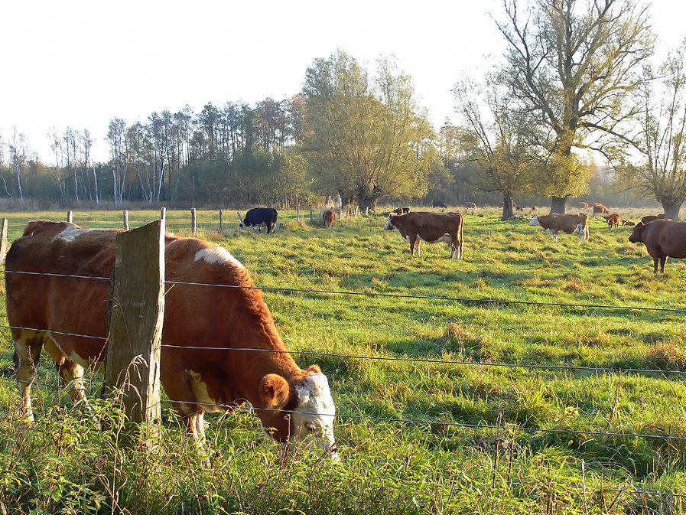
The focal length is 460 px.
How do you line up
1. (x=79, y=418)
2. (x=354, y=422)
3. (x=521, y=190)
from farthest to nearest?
(x=521, y=190), (x=354, y=422), (x=79, y=418)

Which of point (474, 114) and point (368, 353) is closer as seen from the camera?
point (368, 353)

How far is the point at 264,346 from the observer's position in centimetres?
323

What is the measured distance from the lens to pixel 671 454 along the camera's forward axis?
3672mm

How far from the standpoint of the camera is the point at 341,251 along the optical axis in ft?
50.7

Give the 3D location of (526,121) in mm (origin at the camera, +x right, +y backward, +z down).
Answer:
(11887, -29783, -8811)

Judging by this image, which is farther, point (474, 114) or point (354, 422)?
point (474, 114)

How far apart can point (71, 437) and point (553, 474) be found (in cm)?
251

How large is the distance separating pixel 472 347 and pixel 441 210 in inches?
1425

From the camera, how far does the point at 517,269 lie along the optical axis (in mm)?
12900

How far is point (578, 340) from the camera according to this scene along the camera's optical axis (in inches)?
263

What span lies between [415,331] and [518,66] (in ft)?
96.6

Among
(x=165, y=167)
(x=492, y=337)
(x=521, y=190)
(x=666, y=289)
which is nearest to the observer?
(x=492, y=337)

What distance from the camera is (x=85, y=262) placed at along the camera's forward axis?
4.13 m

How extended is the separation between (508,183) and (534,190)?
2514mm

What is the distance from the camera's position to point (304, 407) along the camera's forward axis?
285 cm

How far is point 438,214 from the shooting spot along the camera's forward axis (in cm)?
1766

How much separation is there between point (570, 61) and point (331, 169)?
17463 mm

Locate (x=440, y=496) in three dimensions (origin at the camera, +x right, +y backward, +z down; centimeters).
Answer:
(44, -206, 107)

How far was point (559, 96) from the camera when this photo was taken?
2893 cm

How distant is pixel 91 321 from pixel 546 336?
5.95 m

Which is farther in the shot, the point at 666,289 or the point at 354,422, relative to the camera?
the point at 666,289

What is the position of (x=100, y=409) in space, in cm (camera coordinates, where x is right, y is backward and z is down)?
(-121, -230, 76)
